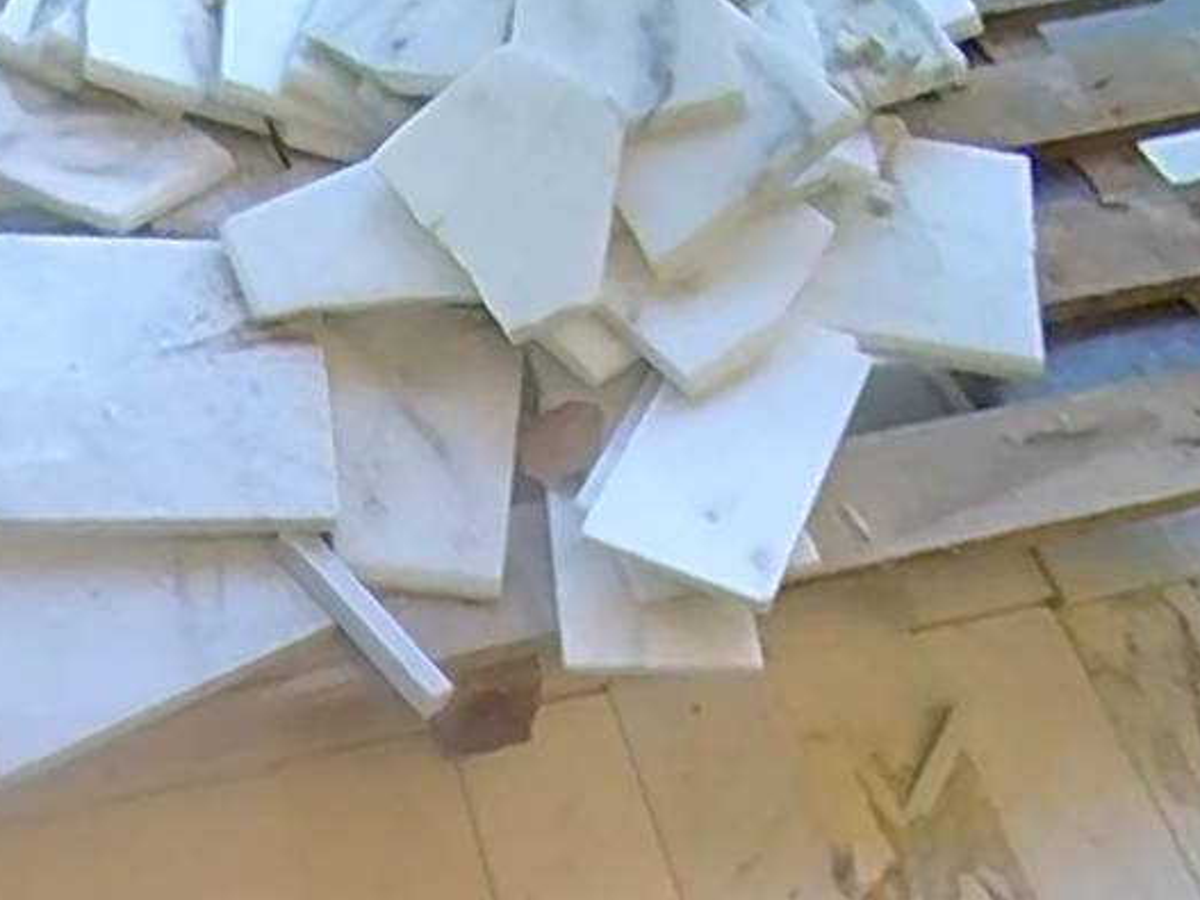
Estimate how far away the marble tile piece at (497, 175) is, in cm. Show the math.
Edge pixels: (436, 97), (596, 297)
Physical size ≈ 9.9 cm
Size in the image = √((596 − 436)² + (297 − 97)²) = 256 px
Focal length ≈ 1450 px
Depth = focal length × physical size ÷ size in the image = 1450 × 9.9 ÷ 256 = 56.1 cm
